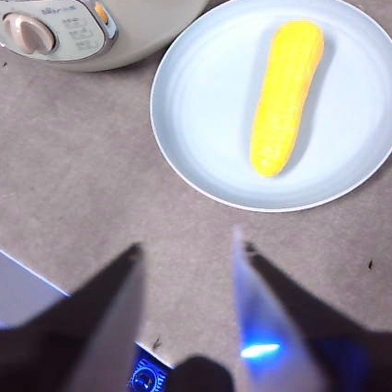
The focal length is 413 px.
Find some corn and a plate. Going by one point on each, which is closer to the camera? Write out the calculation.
Corn: pixel (286, 98), depth: about 30.8 cm
Plate: pixel (203, 107), depth: about 36.0 cm
Compare the depths: 30.8 < 36.0
Closer: corn
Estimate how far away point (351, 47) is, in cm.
34.6
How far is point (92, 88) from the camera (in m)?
0.396
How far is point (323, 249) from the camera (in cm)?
30.0
